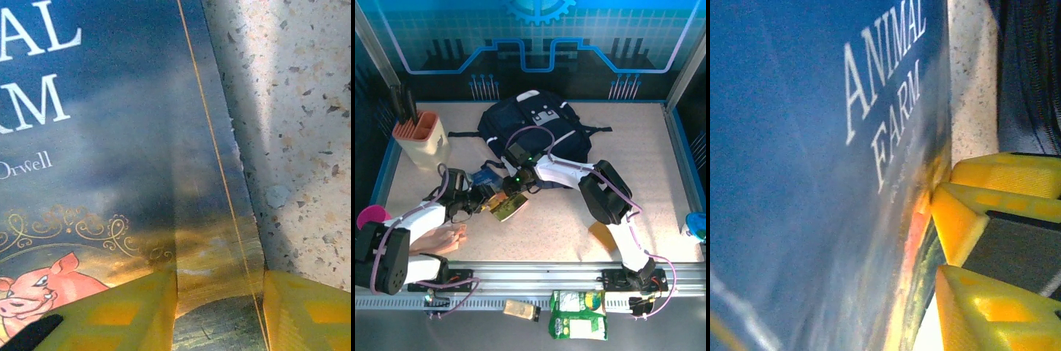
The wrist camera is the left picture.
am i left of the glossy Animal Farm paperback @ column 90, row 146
No.

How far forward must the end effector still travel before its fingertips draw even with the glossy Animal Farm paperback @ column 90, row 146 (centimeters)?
1.3 cm.

